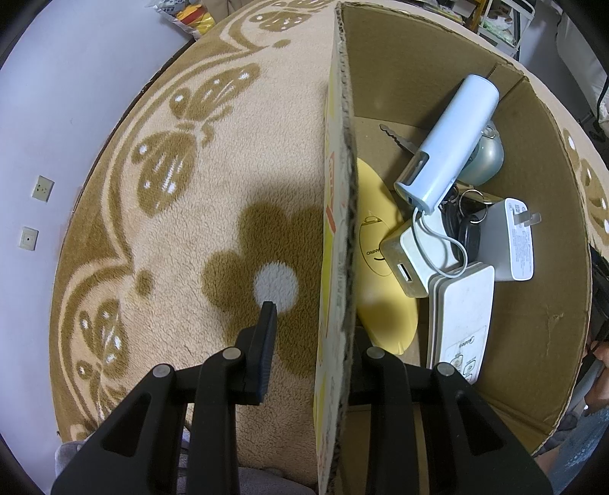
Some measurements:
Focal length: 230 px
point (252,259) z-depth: 166 mm
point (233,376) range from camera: 68 mm
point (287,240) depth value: 167 mm
